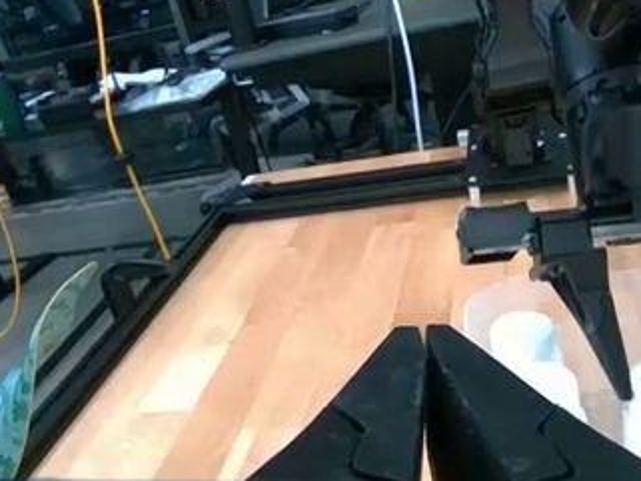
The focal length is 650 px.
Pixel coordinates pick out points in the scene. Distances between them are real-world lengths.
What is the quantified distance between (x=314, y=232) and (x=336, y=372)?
265 millimetres

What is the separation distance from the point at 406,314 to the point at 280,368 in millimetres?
114

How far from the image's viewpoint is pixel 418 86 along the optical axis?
1.045 meters

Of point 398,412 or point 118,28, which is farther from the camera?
point 118,28

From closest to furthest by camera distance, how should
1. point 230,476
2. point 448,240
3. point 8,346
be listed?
point 230,476 → point 448,240 → point 8,346

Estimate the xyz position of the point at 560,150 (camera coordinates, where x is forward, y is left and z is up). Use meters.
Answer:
(0.698, -0.266, 0.099)

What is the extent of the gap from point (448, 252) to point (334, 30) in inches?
24.71

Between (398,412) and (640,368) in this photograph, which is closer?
(398,412)

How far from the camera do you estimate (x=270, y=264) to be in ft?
2.257

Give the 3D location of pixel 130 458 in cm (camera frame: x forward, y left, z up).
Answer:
(45.9, 13.2, -15.2)

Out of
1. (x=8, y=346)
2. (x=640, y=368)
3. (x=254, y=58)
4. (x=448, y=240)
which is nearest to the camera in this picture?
(x=640, y=368)

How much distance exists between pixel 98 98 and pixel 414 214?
66.49 inches

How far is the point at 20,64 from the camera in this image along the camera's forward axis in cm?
349.7

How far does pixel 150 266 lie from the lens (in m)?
0.685

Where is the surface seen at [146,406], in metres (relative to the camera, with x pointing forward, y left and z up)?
(0.509, 0.133, -0.129)

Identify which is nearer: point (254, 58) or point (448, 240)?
point (448, 240)

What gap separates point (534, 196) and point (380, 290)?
0.218 metres

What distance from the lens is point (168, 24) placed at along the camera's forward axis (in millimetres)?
3444

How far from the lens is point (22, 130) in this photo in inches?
84.60

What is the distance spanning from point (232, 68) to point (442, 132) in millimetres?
375

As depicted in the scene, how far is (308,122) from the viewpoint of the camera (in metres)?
3.015

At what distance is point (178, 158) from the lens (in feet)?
11.538

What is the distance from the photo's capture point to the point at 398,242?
0.664 m
